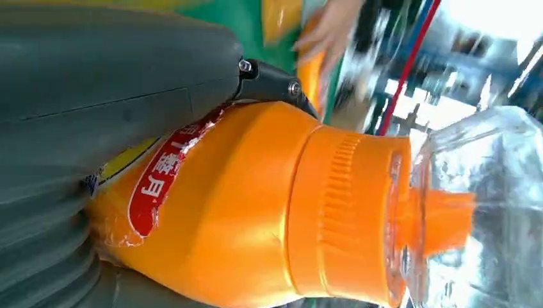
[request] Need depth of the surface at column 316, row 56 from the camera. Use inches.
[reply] 20.8 inches
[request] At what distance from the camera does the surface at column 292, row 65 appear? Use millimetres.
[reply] 587 millimetres
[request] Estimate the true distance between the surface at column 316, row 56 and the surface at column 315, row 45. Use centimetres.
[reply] 2.0 centimetres
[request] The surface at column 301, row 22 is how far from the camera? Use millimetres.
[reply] 536 millimetres
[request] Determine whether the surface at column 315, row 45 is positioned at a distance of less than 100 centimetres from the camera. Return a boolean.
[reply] true
